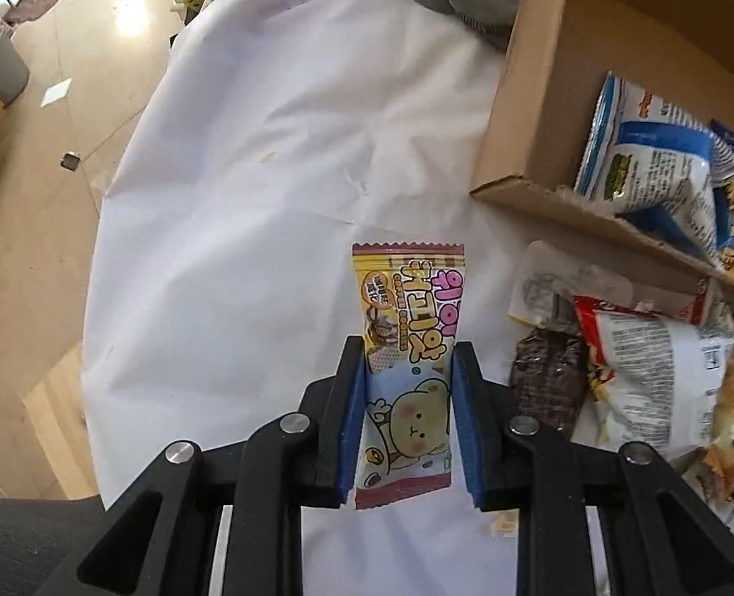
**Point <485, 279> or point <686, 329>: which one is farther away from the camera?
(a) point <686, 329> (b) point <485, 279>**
b

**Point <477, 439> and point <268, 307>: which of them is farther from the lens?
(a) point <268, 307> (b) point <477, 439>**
a

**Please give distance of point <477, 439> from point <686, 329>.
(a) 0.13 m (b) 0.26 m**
a

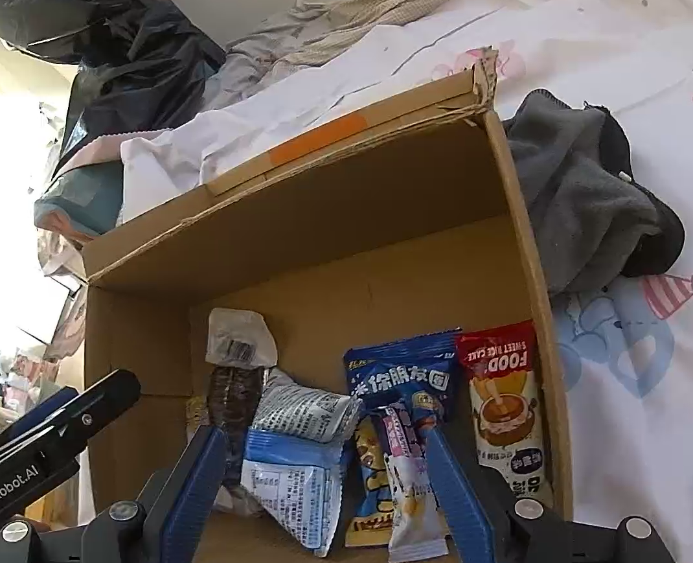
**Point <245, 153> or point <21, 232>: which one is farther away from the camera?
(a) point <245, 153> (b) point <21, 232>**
b

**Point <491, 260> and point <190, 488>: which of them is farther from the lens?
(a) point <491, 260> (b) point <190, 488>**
a

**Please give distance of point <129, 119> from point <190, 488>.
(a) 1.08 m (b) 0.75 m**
b

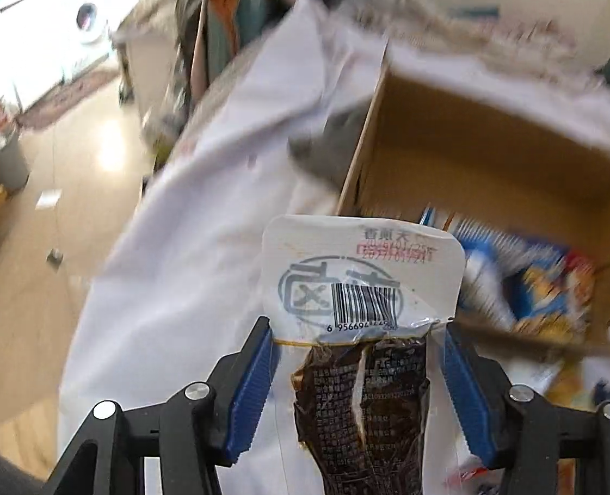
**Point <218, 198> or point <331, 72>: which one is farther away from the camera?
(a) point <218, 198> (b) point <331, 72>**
b

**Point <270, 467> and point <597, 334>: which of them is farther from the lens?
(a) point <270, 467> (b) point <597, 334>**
b

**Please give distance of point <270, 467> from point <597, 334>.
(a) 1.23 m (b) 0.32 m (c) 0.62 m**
b

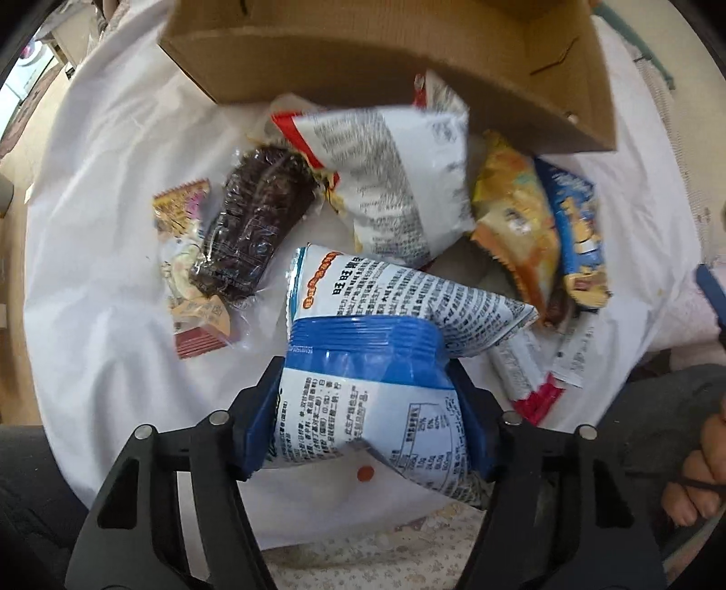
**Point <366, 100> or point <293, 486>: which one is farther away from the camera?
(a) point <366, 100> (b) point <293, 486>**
a

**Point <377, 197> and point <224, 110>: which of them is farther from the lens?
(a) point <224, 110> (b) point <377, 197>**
a

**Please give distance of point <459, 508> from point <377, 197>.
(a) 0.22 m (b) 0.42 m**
a

